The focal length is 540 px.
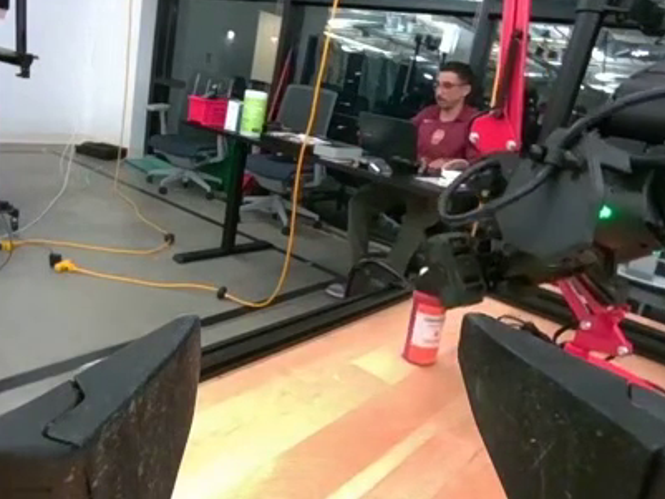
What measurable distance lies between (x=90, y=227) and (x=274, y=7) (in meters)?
2.326

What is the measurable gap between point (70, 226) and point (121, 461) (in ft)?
10.612

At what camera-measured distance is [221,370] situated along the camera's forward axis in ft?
1.489

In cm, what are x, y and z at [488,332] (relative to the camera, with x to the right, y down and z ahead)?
(2.7, 1.5, 9.8)

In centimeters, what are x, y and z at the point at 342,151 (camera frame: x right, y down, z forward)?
(3.8, -42.8, 236.4)

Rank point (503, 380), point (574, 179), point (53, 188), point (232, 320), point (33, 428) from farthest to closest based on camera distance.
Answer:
point (53, 188), point (232, 320), point (574, 179), point (503, 380), point (33, 428)

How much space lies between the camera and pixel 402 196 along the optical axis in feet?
8.022

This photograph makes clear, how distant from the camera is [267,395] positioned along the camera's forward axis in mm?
437

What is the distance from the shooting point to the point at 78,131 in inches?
167.06

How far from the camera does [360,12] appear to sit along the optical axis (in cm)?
398.8

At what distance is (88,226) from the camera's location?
300.1 centimetres

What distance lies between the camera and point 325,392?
1.513 feet

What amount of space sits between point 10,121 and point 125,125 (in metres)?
0.867

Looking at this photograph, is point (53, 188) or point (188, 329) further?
point (53, 188)

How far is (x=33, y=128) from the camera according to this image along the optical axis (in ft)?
13.040

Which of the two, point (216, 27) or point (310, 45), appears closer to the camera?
point (310, 45)

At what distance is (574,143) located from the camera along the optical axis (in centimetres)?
36.3

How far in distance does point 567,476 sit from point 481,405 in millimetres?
24

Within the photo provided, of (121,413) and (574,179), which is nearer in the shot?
(121,413)

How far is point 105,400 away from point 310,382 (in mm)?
415

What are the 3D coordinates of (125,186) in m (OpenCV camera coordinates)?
(-1.593, -0.483, 3.988)

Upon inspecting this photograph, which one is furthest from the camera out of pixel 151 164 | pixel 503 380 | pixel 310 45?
pixel 151 164

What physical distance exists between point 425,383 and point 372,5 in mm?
3998
